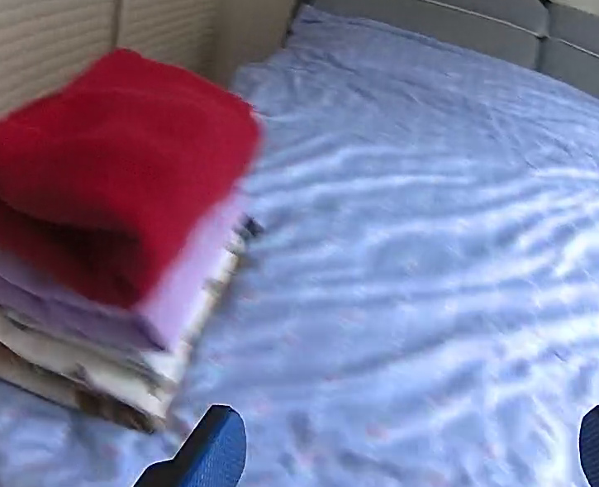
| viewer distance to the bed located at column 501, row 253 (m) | 0.655 |
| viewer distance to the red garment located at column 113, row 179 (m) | 0.284 |
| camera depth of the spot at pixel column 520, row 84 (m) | 1.474 |
